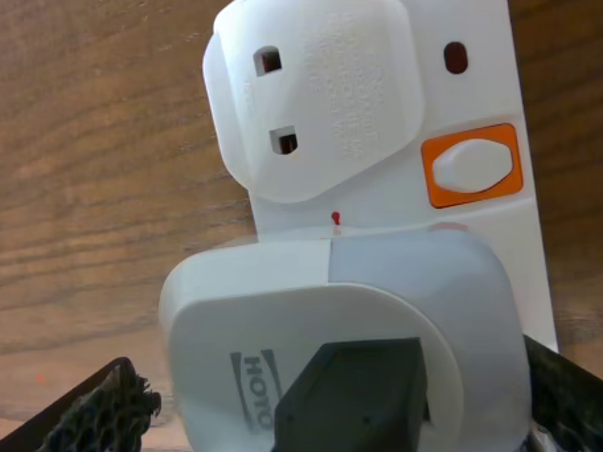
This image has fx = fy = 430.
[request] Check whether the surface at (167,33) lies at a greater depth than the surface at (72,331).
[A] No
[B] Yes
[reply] [A] No
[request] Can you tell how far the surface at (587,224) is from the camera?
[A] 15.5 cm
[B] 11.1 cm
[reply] [B] 11.1 cm
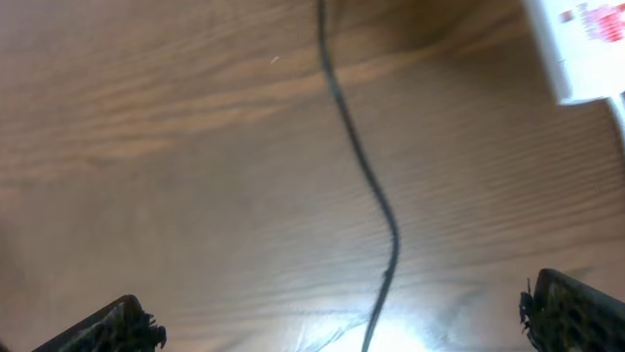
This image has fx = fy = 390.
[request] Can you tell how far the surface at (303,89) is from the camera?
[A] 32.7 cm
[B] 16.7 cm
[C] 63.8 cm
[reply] [A] 32.7 cm
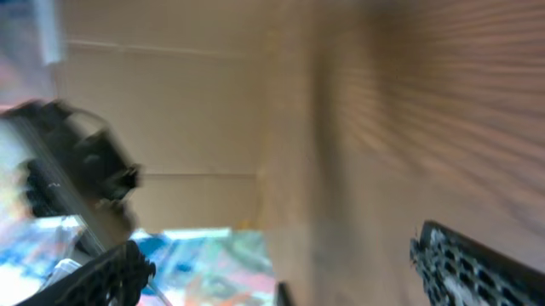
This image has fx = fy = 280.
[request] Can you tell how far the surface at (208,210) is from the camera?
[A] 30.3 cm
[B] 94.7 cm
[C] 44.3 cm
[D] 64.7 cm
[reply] [B] 94.7 cm
